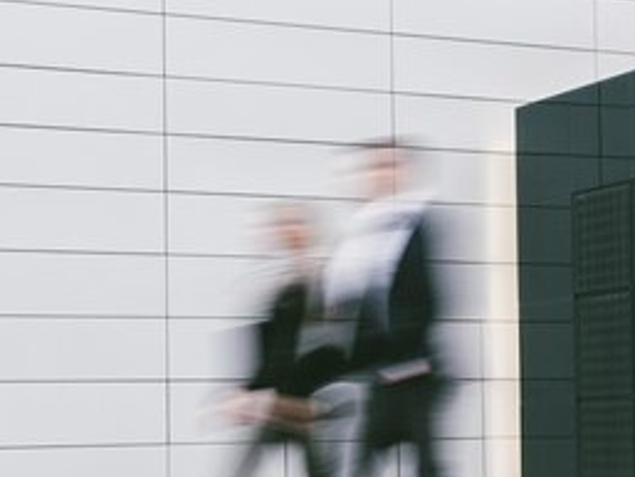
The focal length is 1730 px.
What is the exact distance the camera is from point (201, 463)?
1780 cm

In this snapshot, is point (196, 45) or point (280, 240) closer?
point (280, 240)

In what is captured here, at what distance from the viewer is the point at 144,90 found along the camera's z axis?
17975 millimetres

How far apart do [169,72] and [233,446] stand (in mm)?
3900

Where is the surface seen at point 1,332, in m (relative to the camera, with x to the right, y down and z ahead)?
(-3.09, 0.92, 17.14)

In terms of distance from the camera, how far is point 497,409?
1923 cm

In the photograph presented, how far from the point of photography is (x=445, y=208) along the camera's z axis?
19.0 m

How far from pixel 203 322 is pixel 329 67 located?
10.3ft

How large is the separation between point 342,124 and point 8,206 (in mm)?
3790

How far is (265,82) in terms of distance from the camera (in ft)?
60.8

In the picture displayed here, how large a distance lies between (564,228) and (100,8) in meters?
5.42

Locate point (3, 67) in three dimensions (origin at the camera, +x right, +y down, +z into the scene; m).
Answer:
(-3.10, -1.68, 17.40)

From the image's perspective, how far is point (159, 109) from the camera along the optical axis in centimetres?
1801

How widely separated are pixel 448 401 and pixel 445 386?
7cm

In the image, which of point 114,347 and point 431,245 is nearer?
point 431,245

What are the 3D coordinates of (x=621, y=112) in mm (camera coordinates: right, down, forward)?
(3048, -1266, 17291)

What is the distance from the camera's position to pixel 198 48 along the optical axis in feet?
59.9

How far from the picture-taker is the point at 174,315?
17.9 m

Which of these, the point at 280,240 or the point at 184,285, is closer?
the point at 280,240

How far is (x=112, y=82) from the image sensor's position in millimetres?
17837

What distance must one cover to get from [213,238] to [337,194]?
4.93 ft
